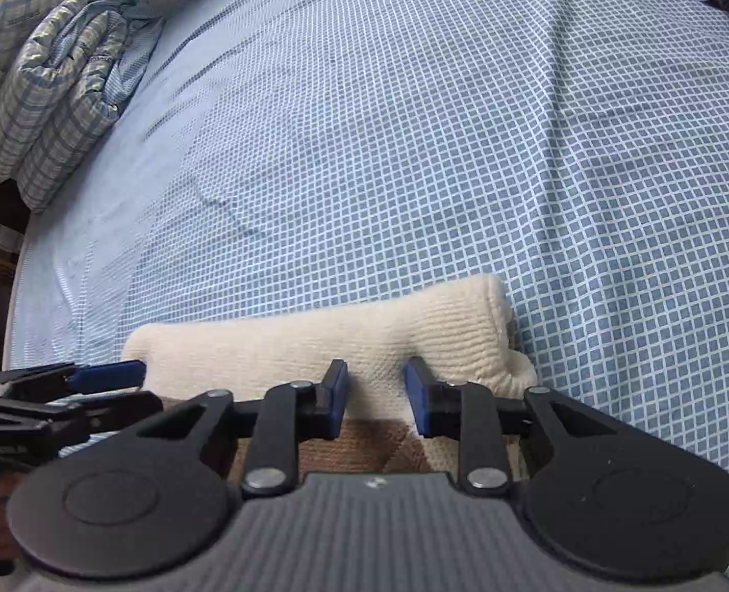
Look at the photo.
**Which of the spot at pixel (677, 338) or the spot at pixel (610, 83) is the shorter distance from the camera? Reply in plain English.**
The spot at pixel (677, 338) is nearer the lens.

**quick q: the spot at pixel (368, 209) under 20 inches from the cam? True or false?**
true

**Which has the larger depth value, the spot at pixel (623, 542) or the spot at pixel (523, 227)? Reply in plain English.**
It's the spot at pixel (523, 227).

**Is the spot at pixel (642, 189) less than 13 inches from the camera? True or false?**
true

